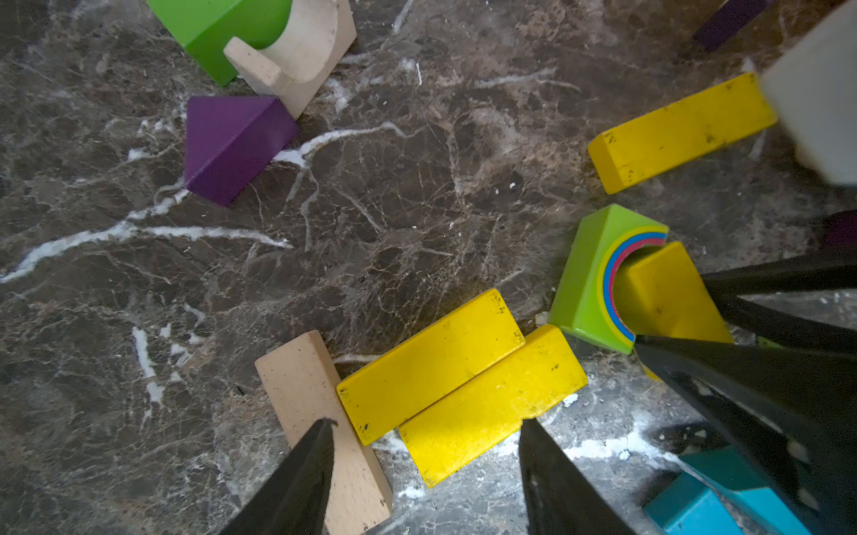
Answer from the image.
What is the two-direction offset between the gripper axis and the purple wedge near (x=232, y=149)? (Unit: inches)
Move the gripper 3.5 in to the left and 2.8 in up.

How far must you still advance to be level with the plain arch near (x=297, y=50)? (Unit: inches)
Around 5.1 in forward.

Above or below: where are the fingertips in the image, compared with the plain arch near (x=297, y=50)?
In the image, the fingertips are below the plain arch near (x=297, y=50).

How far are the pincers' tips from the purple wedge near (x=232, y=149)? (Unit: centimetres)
My estimate: 14.3 cm.

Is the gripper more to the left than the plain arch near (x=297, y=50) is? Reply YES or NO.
NO

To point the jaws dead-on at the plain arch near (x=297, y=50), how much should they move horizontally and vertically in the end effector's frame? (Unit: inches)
The sideways and vertical offset from the gripper's axis to the plain arch near (x=297, y=50) is 2.7 in to the left and 4.4 in up.

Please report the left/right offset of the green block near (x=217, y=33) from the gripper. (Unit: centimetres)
It comes to 10.1 cm to the left.

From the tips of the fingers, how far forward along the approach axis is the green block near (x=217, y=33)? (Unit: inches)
Around 4.6 in forward.

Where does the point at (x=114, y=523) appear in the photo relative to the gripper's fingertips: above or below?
The point at (x=114, y=523) appears below the gripper's fingertips in the photo.

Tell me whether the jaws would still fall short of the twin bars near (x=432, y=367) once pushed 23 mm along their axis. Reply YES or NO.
YES

